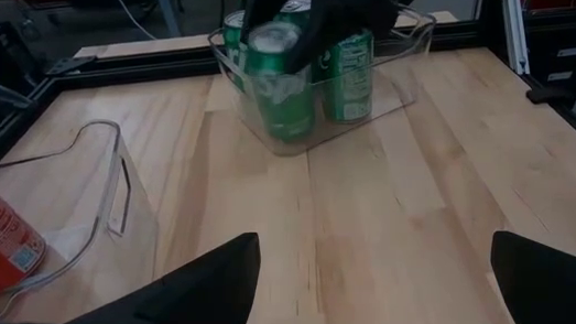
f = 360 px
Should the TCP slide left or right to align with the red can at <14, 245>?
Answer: left
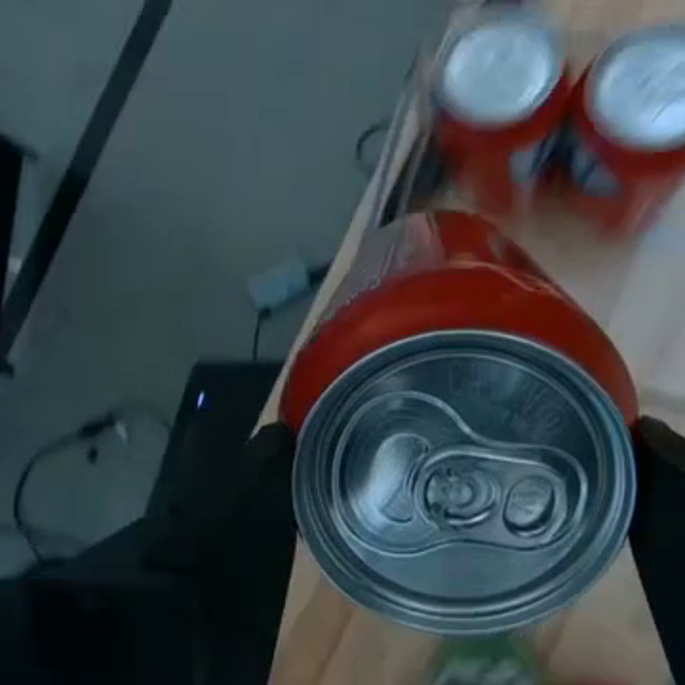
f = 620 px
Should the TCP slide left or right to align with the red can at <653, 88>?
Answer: right
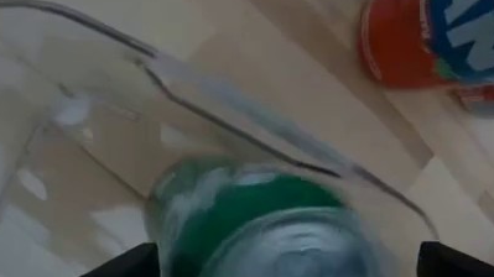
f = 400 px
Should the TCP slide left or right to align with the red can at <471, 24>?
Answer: right
